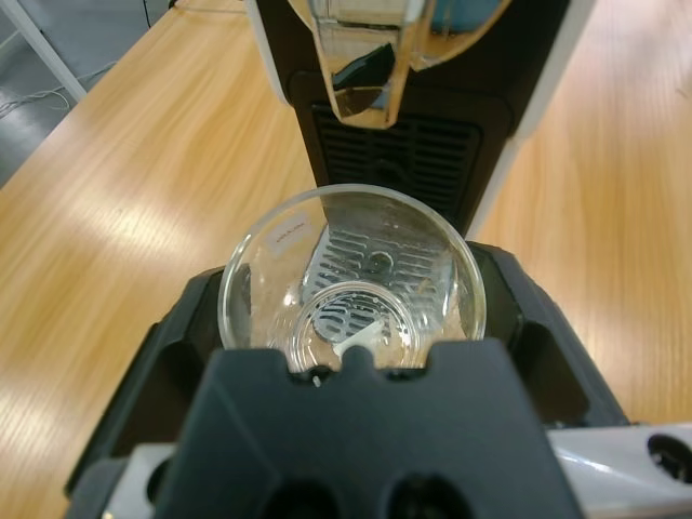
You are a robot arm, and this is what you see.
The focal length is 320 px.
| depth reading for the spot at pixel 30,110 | 165.9 cm |
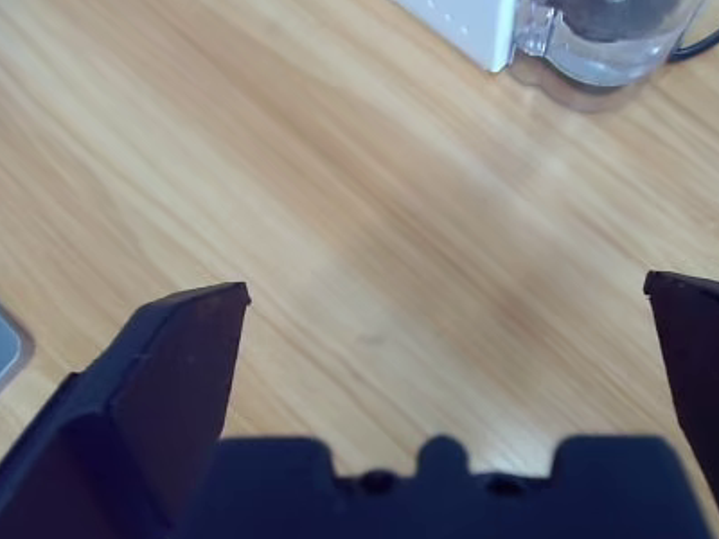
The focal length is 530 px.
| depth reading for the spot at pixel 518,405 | 25.2 cm |
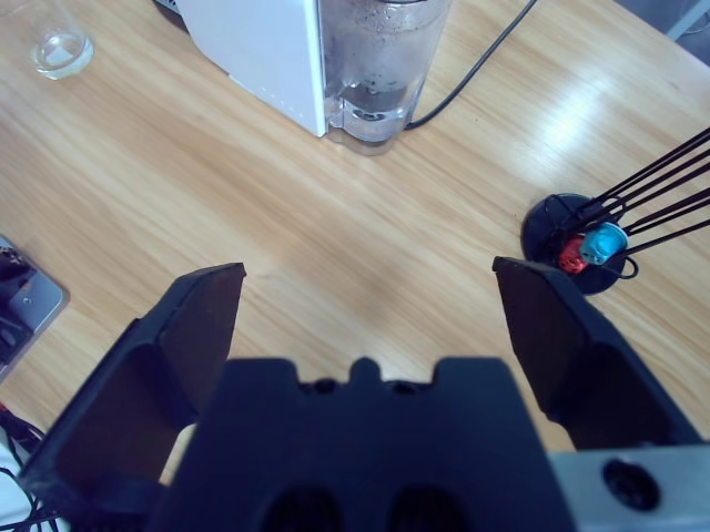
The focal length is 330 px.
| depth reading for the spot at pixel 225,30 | 29.2 cm |
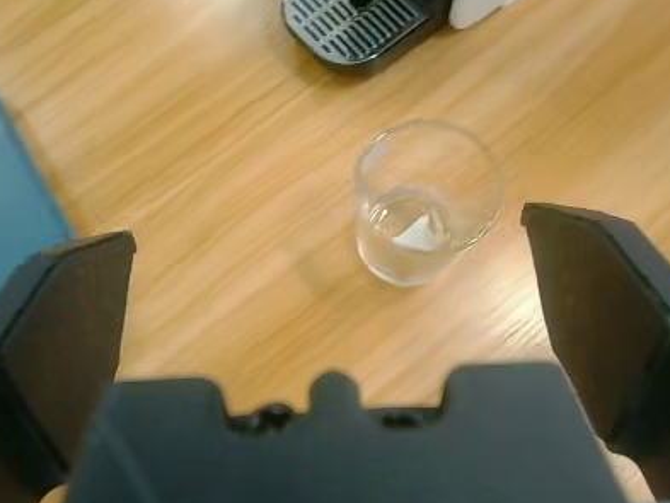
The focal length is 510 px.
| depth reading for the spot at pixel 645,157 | 34.0 cm |
